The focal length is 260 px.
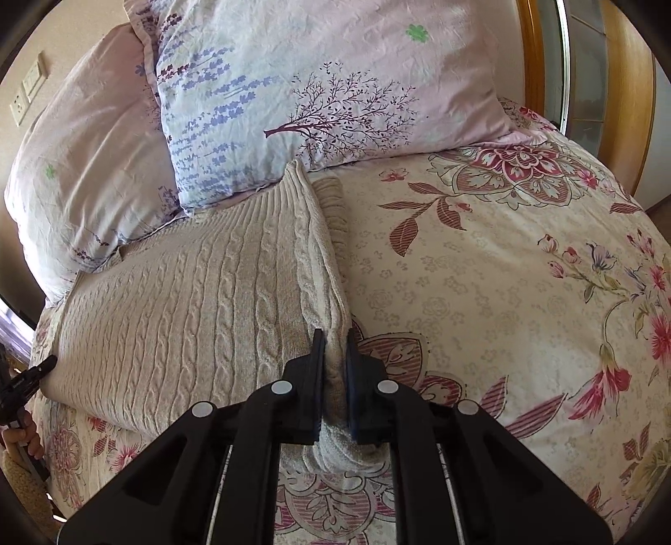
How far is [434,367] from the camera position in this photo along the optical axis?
113 mm

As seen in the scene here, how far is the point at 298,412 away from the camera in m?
0.07

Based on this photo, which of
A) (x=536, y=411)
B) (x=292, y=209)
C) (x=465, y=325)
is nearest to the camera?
(x=536, y=411)

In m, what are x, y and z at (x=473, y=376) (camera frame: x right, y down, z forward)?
(0.066, 0.050, 0.103)

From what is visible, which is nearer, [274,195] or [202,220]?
[274,195]

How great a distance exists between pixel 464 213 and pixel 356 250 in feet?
0.28

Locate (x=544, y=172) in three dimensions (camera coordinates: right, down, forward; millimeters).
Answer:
(199, -95, 172)

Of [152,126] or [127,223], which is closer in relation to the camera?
[152,126]

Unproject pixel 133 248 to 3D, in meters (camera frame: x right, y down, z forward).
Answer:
(-0.291, -0.034, 0.288)

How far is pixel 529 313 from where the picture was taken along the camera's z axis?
0.11 meters

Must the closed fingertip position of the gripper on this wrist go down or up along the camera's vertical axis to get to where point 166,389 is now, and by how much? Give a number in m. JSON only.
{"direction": "down", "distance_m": 0.035}

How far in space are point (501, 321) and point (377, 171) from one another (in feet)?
0.59

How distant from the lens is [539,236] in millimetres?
140

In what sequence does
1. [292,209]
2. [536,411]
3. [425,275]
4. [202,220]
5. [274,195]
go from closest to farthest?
[536,411] < [425,275] < [292,209] < [274,195] < [202,220]

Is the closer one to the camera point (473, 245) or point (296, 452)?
point (296, 452)

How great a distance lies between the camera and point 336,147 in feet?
0.72

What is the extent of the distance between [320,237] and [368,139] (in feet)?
0.39

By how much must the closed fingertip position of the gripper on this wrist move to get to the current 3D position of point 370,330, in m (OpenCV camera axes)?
(0.018, -0.005, 0.007)

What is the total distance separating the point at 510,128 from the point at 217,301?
336 mm

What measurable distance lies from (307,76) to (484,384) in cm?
25.4

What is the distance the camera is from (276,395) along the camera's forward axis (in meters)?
0.07

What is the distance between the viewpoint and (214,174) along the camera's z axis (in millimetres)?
234

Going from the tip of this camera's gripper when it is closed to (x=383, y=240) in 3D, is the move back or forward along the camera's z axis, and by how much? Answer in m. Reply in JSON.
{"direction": "forward", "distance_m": 0.045}

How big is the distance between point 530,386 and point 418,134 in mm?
215

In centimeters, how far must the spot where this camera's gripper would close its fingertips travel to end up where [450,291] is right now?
6.9

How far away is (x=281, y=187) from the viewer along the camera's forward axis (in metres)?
0.21

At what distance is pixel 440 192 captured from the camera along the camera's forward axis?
190 millimetres
